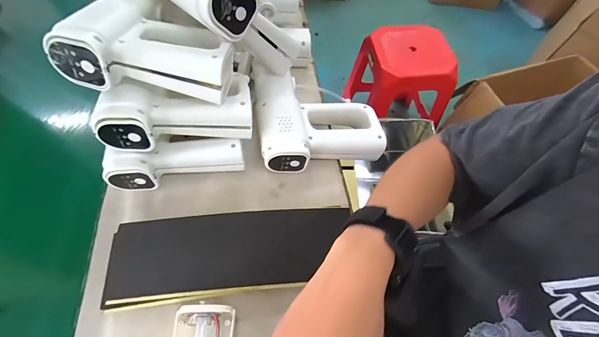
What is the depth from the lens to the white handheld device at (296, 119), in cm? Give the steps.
Edge pixels: (257, 129), (383, 129)
Actual size across the view ≈ 19.7 cm
Size in the image = 383 - 257 = 126 px
Focal length ≈ 290 px
Depth = focal length × actual size / size in the image = 290 × 19.7 / 126 = 45.3 cm
